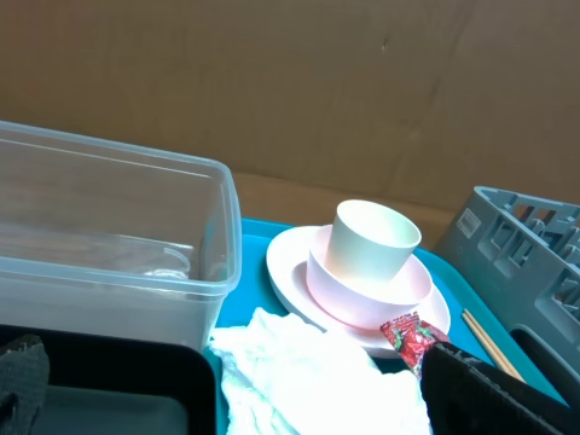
Does reaching the pink plate at 290,245 mean moving the hand left or right? Answer in JSON.
Answer:
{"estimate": "right"}
How do I reposition the tool tip sideways and up or down so it's aimed at the white tissue at 306,386 in millimetres? Answer in JSON. Use signs: + is right and up.
Answer:
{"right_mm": 45, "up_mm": -137}
Where is the red wrapper at 411,334 left-right relative to the gripper fingers, and how far in millimetres? Answer in JSON. Positive means right.
Answer:
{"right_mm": 130}
